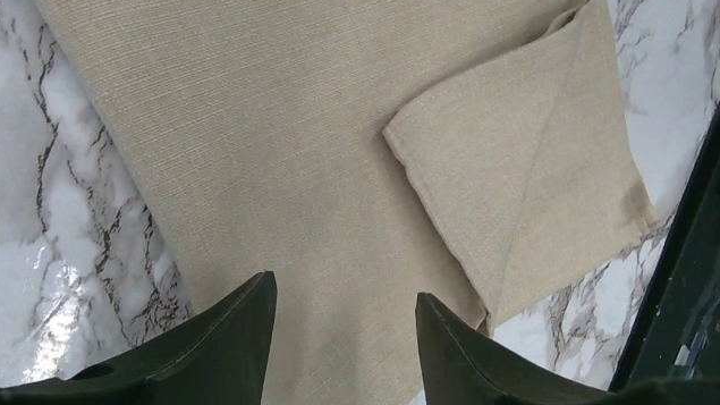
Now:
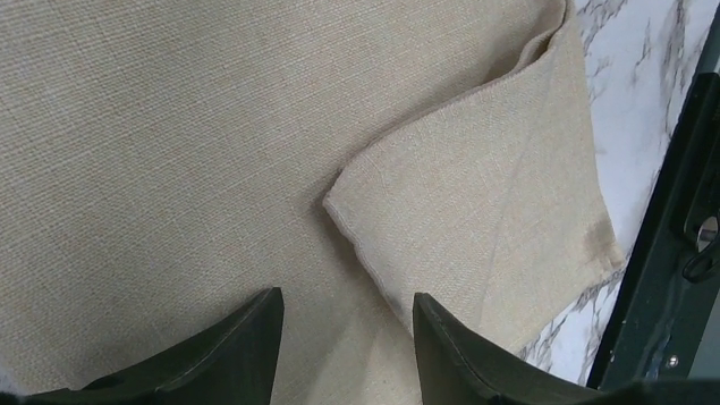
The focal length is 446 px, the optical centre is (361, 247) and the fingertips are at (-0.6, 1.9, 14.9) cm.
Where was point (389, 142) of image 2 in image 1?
[436, 91]
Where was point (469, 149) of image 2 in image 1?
[504, 104]
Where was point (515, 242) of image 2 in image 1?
[549, 193]
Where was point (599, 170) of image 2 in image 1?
[631, 139]
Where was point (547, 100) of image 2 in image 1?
[575, 68]
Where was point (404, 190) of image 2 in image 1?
[447, 133]
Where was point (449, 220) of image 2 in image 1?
[485, 163]
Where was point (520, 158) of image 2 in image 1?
[549, 116]
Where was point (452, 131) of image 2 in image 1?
[489, 86]
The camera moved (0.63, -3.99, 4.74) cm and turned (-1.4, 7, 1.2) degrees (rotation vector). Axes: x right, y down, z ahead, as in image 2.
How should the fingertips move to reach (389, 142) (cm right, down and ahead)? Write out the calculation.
In image 1: (436, 91)
Lens distortion: small
Without the rotation = (436, 91) rotated by (1.4, -7, -1.2) degrees = (378, 80)
Shift in y = 80 − 142 = -62 px
Pixels from centre = 80 − 247 = -167 px
Depth = (focal length × move down − pixels from centre × move ahead) / shift = (446 × (-3.99) − (-167) × 4.74) / (-62) = (-1779.54 − (-791.58)) / (-62) = -987.96 / (-62) = 15.9 cm
Right of the camera = (x − centre x) × depth / focal length = (389 − 361) × 15.9 / 446 = 1.0 cm
Down from the camera = (y − centre y) × depth / focal length = (142 − 247) × 15.9 / 446 = -3.7 cm
Offset = (right, down, depth) − fingertips = (1.0, -3.7, 15.9) − (-0.6, 1.9, 14.9) = (1.6, -5.6, 1.0) cm
Would the fingertips close on that exact spot? no
